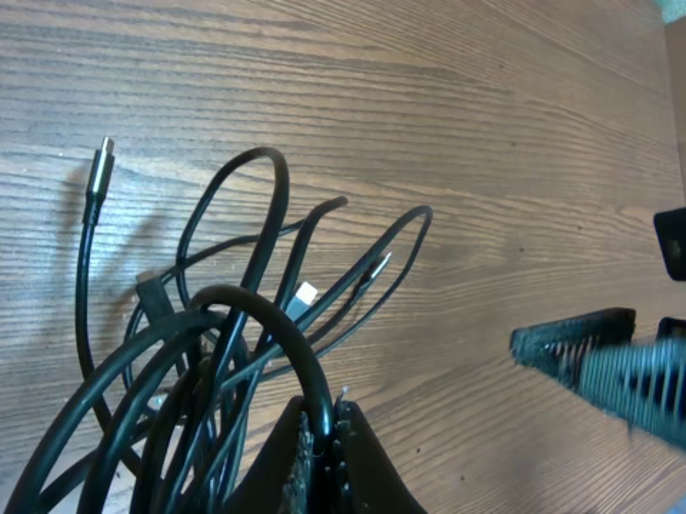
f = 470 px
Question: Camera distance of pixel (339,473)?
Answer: 6.7 centimeters

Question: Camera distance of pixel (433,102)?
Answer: 43.6 centimeters

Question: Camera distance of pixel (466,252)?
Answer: 44.4 centimeters

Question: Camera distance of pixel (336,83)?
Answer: 36.8 centimeters

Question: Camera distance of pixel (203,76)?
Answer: 30.1 centimeters

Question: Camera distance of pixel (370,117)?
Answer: 38.6 centimeters

